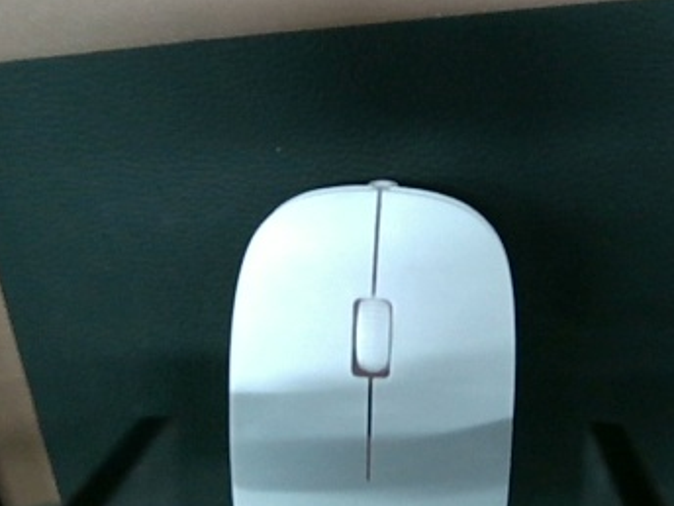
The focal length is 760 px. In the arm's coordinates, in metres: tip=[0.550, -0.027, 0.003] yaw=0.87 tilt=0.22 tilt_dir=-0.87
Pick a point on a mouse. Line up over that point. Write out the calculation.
Mouse: at (371, 395)
Going straight down, the gripper lands at: (381, 444)
Offset right in the picture ~ -0.001 m
Offset up in the picture ~ 0.015 m
Picture right, in the arm's axes = (cos(yaw), sin(yaw)) = (cos(0.87), sin(0.87)) = (0.645, 0.764)
Picture up, in the arm's axes = (-sin(yaw), cos(yaw)) = (-0.764, 0.645)
Move = offset right * picture right + offset up * picture up = -0.001 * (0.645, 0.764) + 0.015 * (-0.764, 0.645) = (-0.012, 0.009) m
Target = tip + move = (0.550, -0.027) + (-0.012, 0.009) = (0.538, -0.018) m
Length of the move = sqrt((-0.012)**2 + 0.009**2) = 0.015 m
Already lined up (within 0.02 m)? 0.015 < 0.02, so yes
